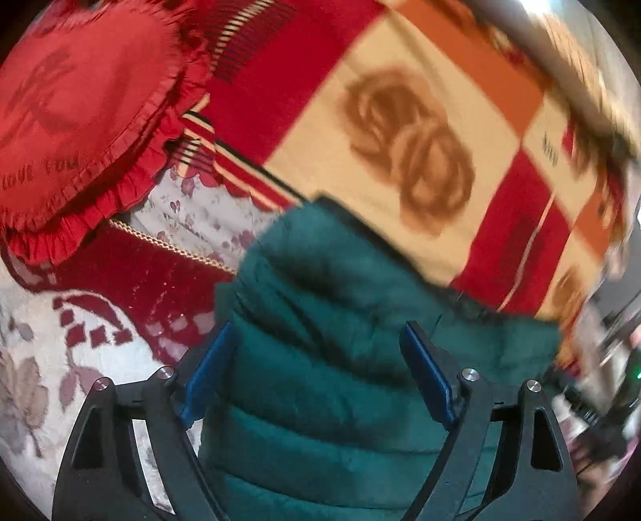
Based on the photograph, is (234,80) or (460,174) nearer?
(234,80)

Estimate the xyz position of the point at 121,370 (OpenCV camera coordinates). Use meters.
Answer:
(-0.176, 0.097, 0.154)

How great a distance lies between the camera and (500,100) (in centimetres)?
21.5

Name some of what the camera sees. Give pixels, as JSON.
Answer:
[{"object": "bed cover", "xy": [48, 361]}, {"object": "dark green quilted jacket", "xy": [341, 321]}, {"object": "red heart-shaped frilled cushion", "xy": [80, 120]}]

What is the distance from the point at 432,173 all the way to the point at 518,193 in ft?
0.55

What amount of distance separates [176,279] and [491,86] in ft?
1.55

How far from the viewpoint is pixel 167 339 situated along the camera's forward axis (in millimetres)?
195

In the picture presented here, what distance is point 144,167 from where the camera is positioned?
0.714 feet

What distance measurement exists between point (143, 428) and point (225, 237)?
21.6 cm

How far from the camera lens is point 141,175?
0.22 meters

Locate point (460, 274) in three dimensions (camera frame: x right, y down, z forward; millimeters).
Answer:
(193, 16, 294)

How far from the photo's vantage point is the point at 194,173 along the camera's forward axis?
0.24 m

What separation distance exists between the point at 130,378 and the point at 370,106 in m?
0.37

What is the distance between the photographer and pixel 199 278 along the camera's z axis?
0.844 feet

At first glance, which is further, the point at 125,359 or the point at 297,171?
the point at 297,171

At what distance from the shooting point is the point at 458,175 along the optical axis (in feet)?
0.87

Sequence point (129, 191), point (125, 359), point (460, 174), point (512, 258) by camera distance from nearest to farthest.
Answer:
1. point (125, 359)
2. point (129, 191)
3. point (460, 174)
4. point (512, 258)

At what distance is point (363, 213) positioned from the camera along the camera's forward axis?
266 mm
